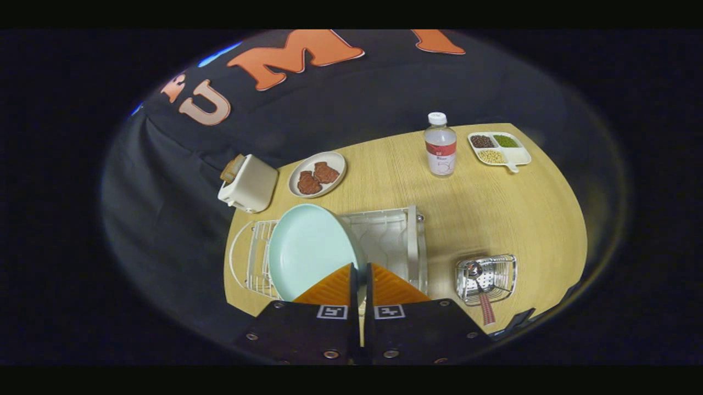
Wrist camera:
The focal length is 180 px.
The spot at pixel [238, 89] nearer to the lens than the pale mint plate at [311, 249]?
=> no
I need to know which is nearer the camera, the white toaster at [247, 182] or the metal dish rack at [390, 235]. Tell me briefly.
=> The metal dish rack is closer.
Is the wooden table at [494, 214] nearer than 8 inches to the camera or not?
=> no
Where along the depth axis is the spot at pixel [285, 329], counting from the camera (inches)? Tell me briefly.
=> Roughly 2.1 inches from the viewpoint.
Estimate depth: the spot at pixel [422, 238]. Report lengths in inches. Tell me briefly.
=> I'd say 12.9 inches.
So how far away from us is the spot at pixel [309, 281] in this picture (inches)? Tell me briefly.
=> Its depth is about 7.8 inches.
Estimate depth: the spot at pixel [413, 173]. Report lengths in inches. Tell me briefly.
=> Its depth is about 15.8 inches.
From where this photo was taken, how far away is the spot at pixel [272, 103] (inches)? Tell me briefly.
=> 16.7 inches, roughly.
